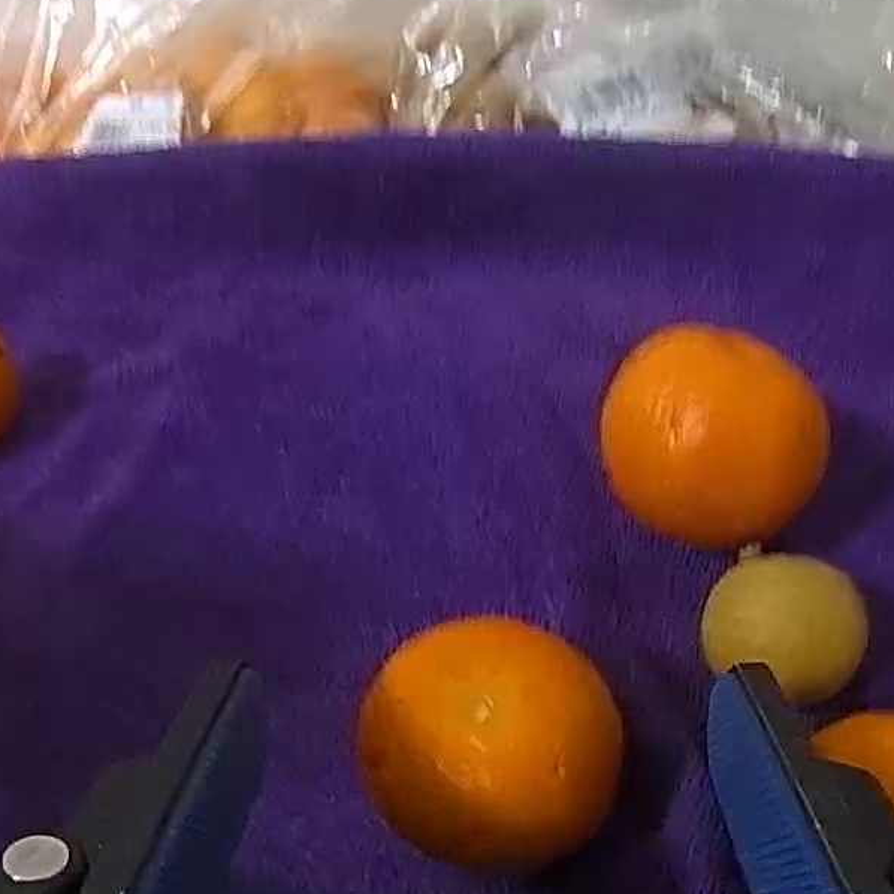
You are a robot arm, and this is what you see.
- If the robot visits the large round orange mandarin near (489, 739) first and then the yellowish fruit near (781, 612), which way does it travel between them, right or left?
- Right
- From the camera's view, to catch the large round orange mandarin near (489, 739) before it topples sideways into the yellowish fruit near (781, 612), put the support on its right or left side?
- Right
